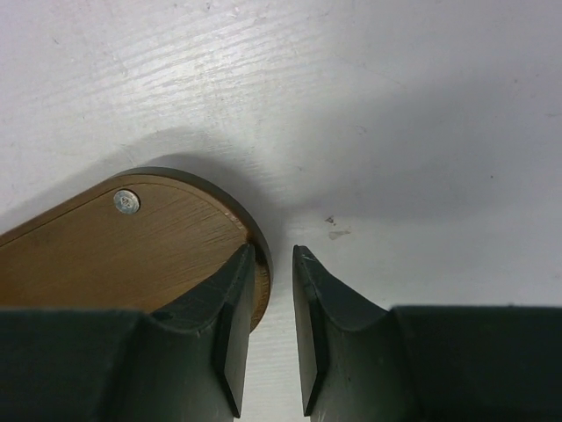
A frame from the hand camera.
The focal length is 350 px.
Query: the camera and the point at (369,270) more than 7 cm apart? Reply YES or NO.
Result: YES
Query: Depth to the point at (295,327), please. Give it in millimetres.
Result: 200 mm
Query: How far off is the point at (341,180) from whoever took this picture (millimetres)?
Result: 159 mm
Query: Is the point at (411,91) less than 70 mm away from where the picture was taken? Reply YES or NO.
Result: NO
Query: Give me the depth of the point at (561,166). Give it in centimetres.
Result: 14 cm
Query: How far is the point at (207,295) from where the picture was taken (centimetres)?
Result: 9 cm
